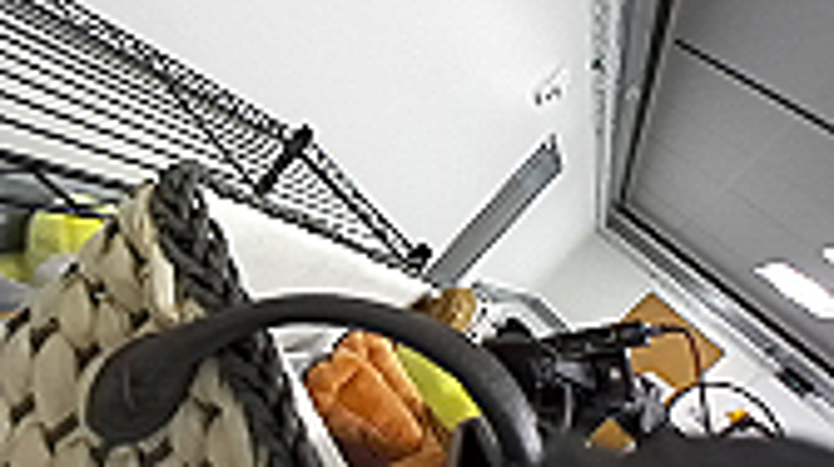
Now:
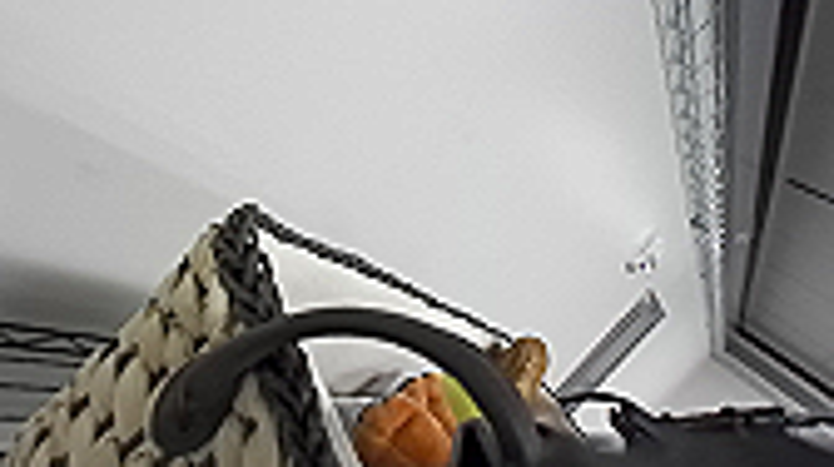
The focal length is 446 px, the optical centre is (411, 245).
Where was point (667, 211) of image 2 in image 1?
[573, 40]
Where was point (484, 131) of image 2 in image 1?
out of view
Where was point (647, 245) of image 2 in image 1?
[553, 77]
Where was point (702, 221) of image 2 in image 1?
[603, 62]
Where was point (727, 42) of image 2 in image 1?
out of view
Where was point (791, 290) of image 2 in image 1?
[665, 161]
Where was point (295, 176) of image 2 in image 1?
out of view
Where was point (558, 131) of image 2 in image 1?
out of view
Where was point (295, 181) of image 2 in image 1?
out of view
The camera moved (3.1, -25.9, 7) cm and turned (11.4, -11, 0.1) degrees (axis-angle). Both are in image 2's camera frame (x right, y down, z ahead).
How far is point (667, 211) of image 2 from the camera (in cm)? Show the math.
Match in image 1: (573, 40)
Lens distortion: small
Corrected for the turn = (573, 40) rotated by (-11.4, 11, -0.1) degrees = (662, 126)
Shift in y = 126 - 211 = -85 px
Pixels from centre = 126 - 245 = -119 px
Depth = (focal length * move down - pixels from centre * move ahead) / shift = (446 * (-25.9) - (-119) * 7) / (-85) = (-11551.4 - (-833)) / (-85) = -10718.4 / (-85) = 126.1 cm
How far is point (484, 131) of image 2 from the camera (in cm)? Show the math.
Match in image 1: out of view, so can't triangulate
Depth: about 65.2 cm
